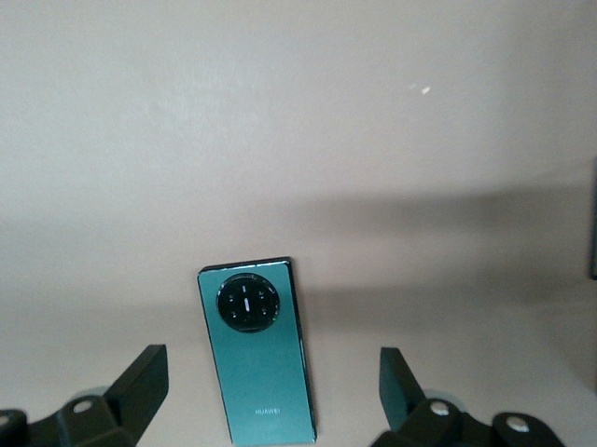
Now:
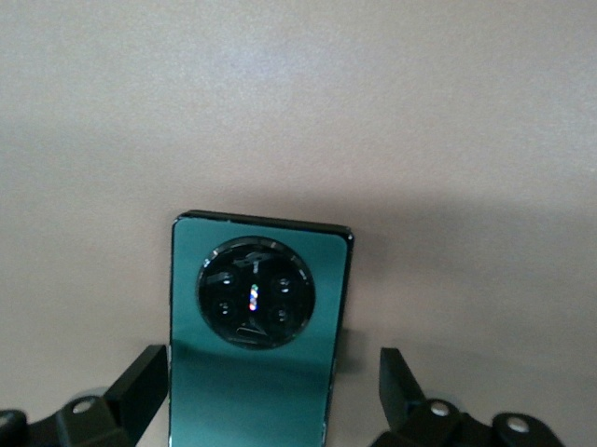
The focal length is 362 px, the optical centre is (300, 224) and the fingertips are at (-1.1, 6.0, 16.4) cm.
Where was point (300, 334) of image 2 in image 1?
[276, 319]
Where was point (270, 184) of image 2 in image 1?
[242, 241]
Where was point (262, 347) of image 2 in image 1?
[258, 330]
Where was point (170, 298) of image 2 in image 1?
[204, 316]
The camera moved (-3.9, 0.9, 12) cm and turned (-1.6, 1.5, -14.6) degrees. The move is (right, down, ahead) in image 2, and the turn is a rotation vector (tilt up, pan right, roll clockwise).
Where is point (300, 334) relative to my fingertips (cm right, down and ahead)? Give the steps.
In image 1: (276, 319)
Lens distortion: small
With the camera's turn undone = (276, 319) rotated by (1.6, -1.5, 14.6) degrees = (245, 298)
Parallax in x = 245 - 300 = -55 px
Pixels from centre = 245 - 300 = -55 px
Depth = (focal length * move right - pixels from centre * move ahead) / parallax = (362 * (-3.9) - (-55) * 12) / (-55) = (-1411.8 - (-660)) / (-55) = -751.8 / (-55) = 13.7 cm
Right of the camera = (x - centre x) * depth / focal length = (300 - 300) * 13.7 / 362 = 0.0 cm
Down from the camera = (y - centre y) * depth / focal length = (334 - 224) * 13.7 / 362 = 4.2 cm
From the fingertips = (right, down, depth) - fingertips = (0.0, 4.2, 13.7) - (-1.1, 6.0, 16.4) = (1.1, -1.8, -2.7) cm
If I closed now, would that point be between the fingertips? no
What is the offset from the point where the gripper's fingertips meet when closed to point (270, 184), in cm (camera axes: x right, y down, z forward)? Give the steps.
In image 1: (242, 241)
Lens distortion: small
With the camera's turn undone = (242, 241) rotated by (1.6, -1.5, 14.6) degrees = (231, 215)
Parallax in x = 231 - 270 = -39 px
Pixels from centre = 231 - 300 = -69 px
Depth = (focal length * move right - pixels from centre * move ahead) / parallax = (362 * (-3.9) - (-69) * 12) / (-39) = (-1411.8 - (-828)) / (-39) = -583.8 / (-39) = 15.0 cm
Right of the camera = (x - centre x) * depth / focal length = (270 - 300) * 15.0 / 362 = -1.2 cm
Down from the camera = (y - centre y) * depth / focal length = (184 - 224) * 15.0 / 362 = -1.7 cm
From the fingertips = (right, down, depth) - fingertips = (-1.2, -1.7, 15.0) - (-1.1, 6.0, 16.4) = (-0.1, -7.7, -1.4) cm
If I closed now, would that point be between the fingertips? no
